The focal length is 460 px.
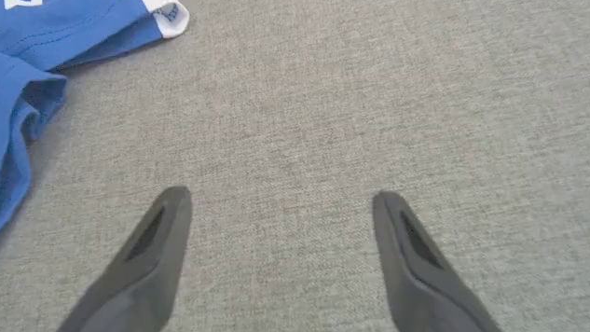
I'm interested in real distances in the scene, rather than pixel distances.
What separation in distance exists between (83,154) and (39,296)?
2.43 inches

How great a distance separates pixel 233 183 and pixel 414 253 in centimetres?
8.9

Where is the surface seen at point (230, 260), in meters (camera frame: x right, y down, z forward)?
(-0.021, 0.031, 0.152)

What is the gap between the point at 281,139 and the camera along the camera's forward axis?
17.4 centimetres

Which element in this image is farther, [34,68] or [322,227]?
[34,68]

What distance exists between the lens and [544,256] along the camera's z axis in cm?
13.4

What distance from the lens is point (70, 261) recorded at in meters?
0.166

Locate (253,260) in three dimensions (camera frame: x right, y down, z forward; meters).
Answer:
(-0.013, 0.031, 0.150)

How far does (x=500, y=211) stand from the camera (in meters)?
0.143

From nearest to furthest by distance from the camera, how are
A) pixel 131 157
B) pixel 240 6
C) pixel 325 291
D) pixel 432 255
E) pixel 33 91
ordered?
pixel 432 255, pixel 325 291, pixel 131 157, pixel 33 91, pixel 240 6

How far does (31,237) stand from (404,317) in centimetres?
15.2

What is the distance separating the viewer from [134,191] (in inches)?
6.95

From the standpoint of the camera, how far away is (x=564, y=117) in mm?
156

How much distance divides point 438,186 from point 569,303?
0.047 m

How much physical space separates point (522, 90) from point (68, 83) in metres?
0.203

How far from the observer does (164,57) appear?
218 mm

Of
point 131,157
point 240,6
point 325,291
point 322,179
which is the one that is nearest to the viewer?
point 325,291

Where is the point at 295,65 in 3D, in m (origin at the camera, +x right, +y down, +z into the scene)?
(0.000, -0.042, 0.195)

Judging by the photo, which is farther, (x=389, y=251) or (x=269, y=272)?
(x=269, y=272)

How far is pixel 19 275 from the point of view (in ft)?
0.550

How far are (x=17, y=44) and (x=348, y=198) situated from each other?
0.177 metres

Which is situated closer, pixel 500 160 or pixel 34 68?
pixel 500 160

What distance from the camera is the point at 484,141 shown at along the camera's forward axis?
0.515ft
